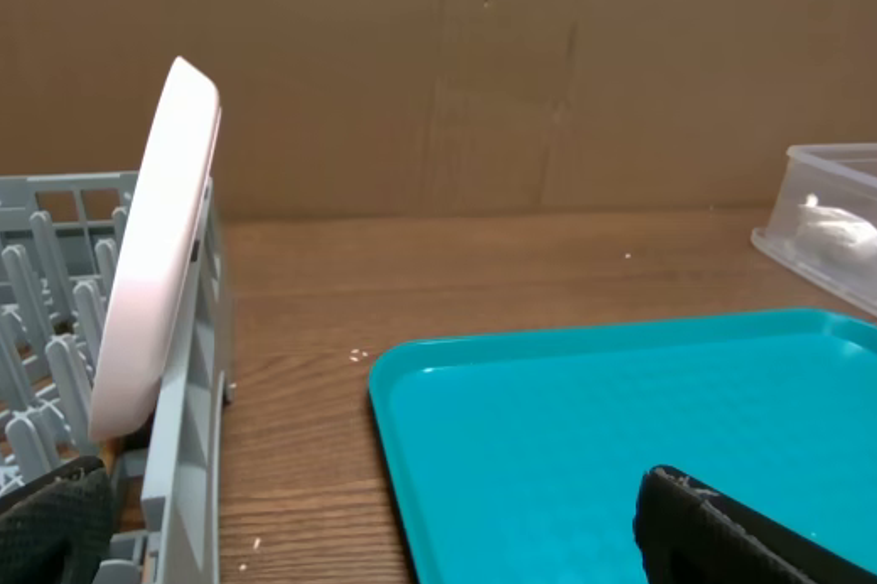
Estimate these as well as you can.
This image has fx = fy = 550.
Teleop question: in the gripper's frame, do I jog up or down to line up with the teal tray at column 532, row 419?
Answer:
Move the gripper down.
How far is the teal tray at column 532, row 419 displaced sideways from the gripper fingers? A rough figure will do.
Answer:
It's 10 centimeters to the right.
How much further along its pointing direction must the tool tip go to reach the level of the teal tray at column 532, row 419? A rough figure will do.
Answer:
Around 21 centimeters to go.
